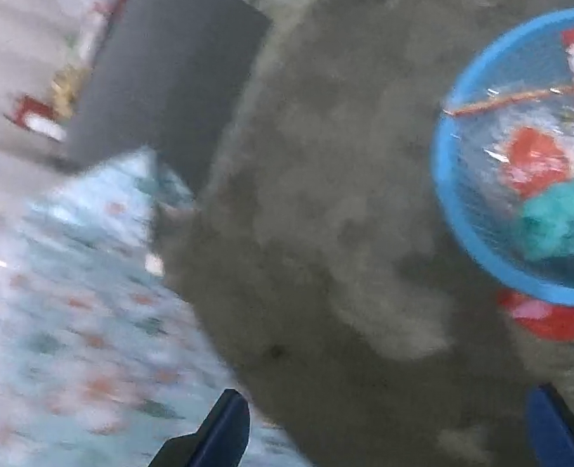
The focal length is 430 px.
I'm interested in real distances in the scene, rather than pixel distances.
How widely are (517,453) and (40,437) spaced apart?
0.477 meters

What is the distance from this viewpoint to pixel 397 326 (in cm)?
57.6

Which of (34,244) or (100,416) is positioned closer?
(100,416)

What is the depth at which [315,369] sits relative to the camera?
0.669m

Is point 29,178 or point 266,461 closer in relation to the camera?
point 266,461

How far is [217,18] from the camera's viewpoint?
1.024 m

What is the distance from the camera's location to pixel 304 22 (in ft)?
3.304

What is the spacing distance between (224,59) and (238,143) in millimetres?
240

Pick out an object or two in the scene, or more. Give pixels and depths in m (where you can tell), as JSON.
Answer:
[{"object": "basket", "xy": [458, 171], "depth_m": 0.324}, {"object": "red wrapper", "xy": [549, 315]}]

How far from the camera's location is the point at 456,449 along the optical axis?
18.03 inches

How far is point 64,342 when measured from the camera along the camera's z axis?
0.946 feet

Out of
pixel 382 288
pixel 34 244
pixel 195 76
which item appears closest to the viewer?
pixel 34 244

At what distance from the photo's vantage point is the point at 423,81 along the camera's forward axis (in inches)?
25.99

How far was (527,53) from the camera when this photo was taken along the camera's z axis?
31.1 centimetres

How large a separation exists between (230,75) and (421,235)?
0.741m

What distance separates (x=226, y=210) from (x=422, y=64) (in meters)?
0.542

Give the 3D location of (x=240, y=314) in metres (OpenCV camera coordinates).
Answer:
(-0.096, 0.159, 0.857)

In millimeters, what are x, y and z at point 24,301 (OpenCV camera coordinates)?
(-223, 47, 310)
